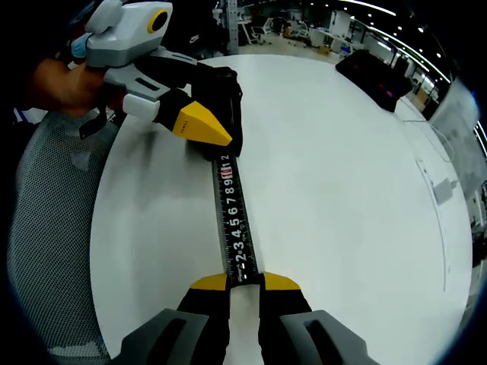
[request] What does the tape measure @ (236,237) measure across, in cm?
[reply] 2.3 cm
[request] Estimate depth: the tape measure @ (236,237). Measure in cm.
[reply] 11.5 cm
